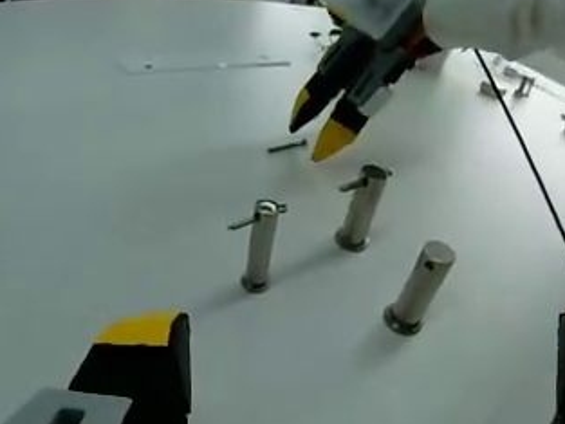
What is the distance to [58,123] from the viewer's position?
1.107ft

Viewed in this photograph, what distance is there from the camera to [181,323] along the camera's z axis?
0.111m

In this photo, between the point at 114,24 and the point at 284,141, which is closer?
the point at 284,141

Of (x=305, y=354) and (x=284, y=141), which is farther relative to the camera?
(x=284, y=141)

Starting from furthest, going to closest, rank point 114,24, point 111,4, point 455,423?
point 111,4, point 114,24, point 455,423

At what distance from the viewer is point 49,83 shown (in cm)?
39.7

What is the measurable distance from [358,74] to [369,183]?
0.152 meters

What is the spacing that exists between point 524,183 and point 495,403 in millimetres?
360

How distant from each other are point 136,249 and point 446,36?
11.96 inches

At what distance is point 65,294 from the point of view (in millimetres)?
202

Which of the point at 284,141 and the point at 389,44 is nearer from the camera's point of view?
the point at 389,44

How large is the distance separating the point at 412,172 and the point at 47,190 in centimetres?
36.1

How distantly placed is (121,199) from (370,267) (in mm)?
195

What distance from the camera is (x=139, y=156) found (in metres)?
0.328

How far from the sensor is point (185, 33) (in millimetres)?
662

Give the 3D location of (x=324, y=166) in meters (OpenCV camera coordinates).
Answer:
(0.041, -0.045, 0.377)

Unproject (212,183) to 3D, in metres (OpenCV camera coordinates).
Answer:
(-0.060, -0.023, 0.321)

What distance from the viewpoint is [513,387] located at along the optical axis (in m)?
0.196

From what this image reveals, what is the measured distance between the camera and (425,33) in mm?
293

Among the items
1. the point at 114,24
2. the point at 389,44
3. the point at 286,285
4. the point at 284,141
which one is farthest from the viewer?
the point at 114,24

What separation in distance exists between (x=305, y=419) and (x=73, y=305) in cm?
14.3

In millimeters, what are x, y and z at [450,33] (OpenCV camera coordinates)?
(142, -155, 282)

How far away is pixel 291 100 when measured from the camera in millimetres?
497
